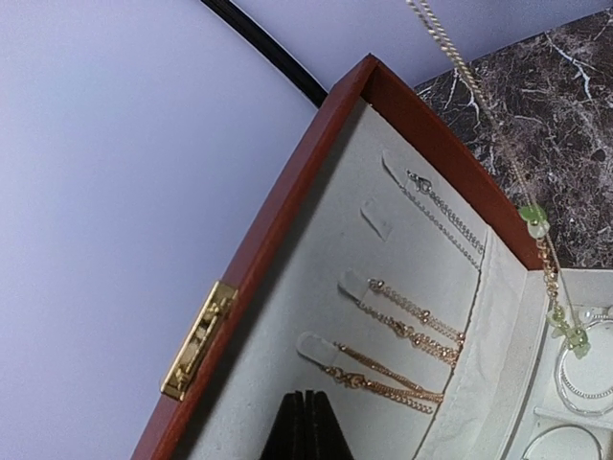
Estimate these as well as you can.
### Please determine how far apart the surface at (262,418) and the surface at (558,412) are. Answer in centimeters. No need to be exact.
20 centimeters.

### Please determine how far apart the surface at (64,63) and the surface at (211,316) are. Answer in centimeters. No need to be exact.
52 centimeters.

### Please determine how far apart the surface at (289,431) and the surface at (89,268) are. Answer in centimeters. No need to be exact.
41 centimeters.

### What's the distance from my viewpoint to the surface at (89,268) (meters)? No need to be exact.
0.37 meters.

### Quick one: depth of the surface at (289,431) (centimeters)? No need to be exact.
7 centimeters.

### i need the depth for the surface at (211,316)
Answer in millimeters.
88 millimeters.

